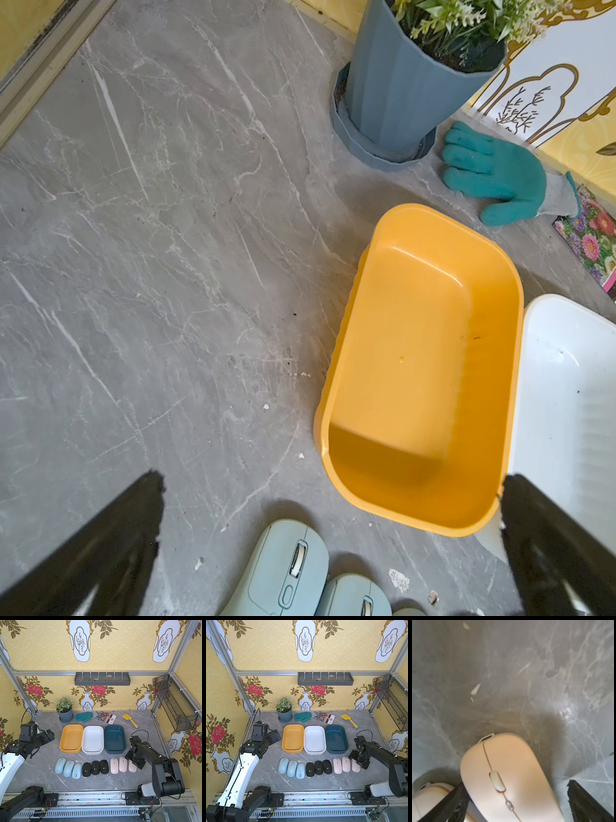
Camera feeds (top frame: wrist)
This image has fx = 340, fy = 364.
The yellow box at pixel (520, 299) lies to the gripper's right.
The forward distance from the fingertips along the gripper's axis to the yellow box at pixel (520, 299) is 9.1 inches.
